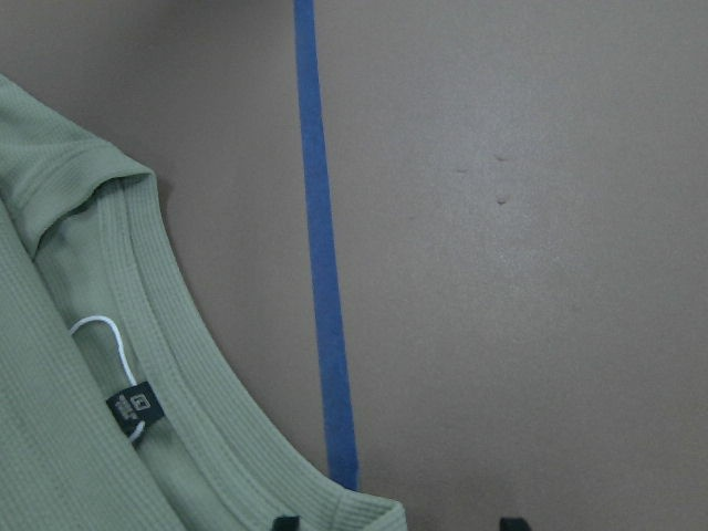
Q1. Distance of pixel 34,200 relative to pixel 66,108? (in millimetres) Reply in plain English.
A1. About 52 mm, straight-line.

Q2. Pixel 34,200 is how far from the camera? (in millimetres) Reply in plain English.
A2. I'd say 217 mm.

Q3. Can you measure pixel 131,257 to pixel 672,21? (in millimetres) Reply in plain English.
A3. Around 271 mm, point to point.

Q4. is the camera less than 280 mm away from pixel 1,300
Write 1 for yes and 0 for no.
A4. 1

